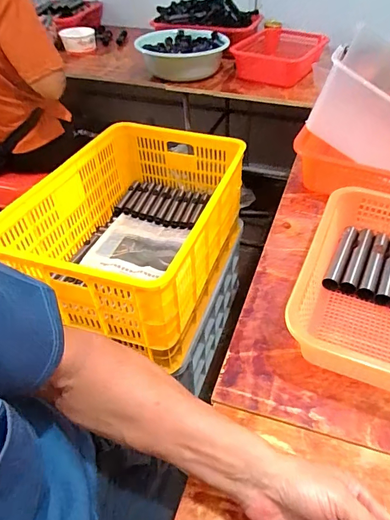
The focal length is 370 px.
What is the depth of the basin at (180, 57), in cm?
132.0
